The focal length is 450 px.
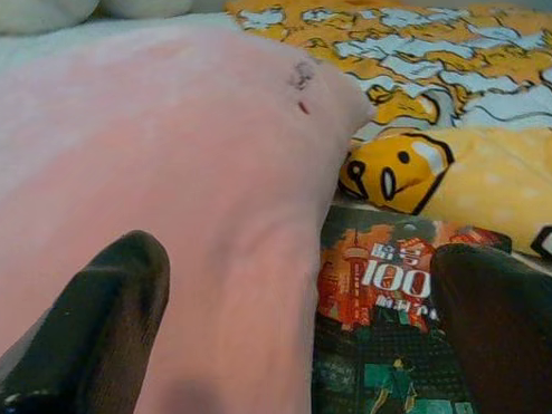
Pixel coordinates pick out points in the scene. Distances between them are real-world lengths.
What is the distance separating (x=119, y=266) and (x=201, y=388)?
7.4cm

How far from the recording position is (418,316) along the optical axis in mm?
269

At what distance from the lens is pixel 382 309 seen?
0.906 feet

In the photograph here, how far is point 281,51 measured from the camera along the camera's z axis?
319 millimetres

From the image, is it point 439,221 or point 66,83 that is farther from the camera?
point 439,221

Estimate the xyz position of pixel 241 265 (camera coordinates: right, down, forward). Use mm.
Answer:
(-13, 23, 176)

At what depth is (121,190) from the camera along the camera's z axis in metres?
0.17

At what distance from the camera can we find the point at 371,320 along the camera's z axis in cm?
27.0

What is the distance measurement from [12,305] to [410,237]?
26.1cm

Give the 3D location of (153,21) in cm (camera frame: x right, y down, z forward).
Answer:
(-28.0, -42.4, 103.7)

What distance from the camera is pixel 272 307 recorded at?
17.3 centimetres

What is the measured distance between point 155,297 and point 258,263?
0.09 m

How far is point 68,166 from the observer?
180 mm

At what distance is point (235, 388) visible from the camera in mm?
146

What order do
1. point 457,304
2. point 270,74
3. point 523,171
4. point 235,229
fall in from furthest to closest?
point 523,171, point 270,74, point 235,229, point 457,304

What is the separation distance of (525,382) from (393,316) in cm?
20.6

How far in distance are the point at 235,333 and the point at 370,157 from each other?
27.3cm

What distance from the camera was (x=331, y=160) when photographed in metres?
0.28

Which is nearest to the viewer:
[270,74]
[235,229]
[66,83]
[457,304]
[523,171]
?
[457,304]

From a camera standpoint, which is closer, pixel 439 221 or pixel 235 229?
pixel 235 229

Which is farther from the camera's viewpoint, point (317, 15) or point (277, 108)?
point (317, 15)

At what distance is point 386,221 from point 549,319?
28.1 centimetres

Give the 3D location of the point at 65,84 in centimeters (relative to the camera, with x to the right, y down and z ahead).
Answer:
(-10.7, -6.2, 22.9)
